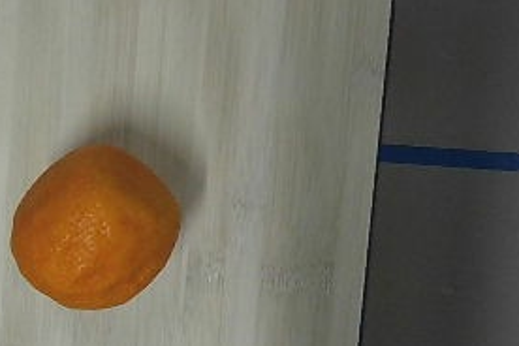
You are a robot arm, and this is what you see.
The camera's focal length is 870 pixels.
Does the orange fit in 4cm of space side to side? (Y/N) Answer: N.
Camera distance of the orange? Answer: I'd say 39cm.
